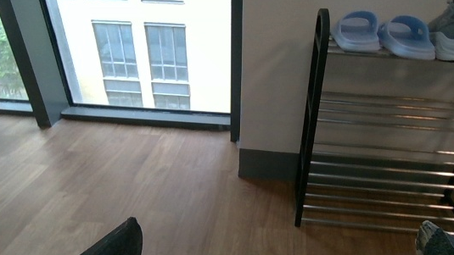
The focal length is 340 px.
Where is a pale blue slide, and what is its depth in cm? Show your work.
Pixel: (403, 35)
Edges: (377, 34), (428, 38)
Apparent span = √((428 − 377)² + (38 − 34)²) = 51 px
Actual span ≈ 10.8 cm
Depth = focal length × actual span ÷ apparent span = 340 × 10.8 ÷ 51 = 72.0 cm
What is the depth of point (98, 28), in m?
1.44
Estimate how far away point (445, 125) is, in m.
1.01
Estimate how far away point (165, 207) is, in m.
1.01
